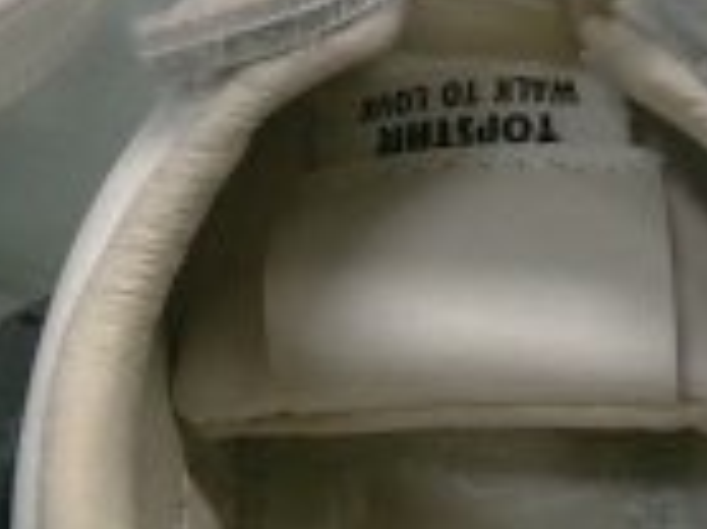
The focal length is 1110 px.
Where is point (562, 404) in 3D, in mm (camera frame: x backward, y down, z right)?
(-75, 10, 14)

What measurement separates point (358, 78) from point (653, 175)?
0.077 feet

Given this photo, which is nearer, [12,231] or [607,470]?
[607,470]

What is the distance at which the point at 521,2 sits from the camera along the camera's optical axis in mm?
83

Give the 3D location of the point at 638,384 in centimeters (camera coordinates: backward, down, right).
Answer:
(-7.4, 0.8, 1.9)

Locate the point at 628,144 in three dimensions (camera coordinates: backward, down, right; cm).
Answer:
(-8.2, -0.9, 2.0)

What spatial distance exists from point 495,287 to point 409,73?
1.8cm

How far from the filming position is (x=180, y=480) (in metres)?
0.081

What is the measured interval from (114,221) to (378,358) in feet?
0.068

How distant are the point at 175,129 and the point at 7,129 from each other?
178 millimetres

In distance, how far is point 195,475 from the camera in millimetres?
84

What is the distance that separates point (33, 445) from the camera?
0.227 feet

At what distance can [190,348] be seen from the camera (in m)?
0.083

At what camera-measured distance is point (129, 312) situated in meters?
0.074

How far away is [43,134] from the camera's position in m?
0.244

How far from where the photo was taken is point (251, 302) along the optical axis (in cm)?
8.4

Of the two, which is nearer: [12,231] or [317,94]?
[317,94]

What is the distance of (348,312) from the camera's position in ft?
0.261
